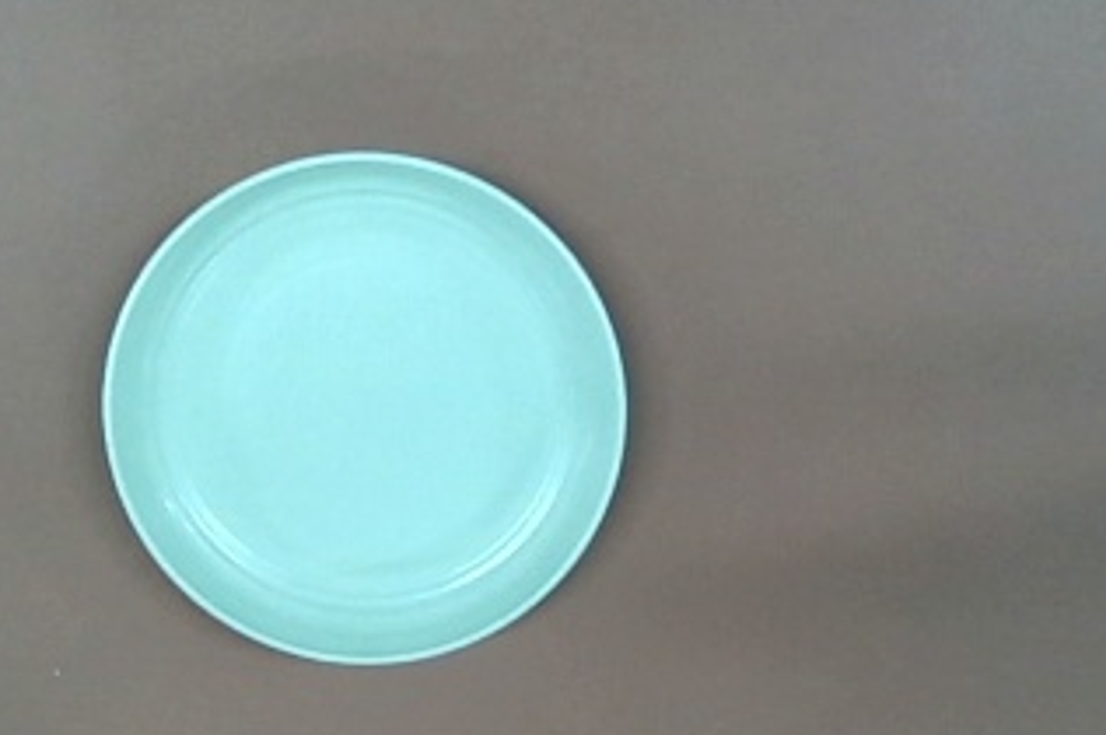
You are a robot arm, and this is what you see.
Is a green plate in the frame?
Answer: Yep
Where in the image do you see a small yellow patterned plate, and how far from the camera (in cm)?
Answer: Not found
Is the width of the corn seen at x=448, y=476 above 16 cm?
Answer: Can't see any corn
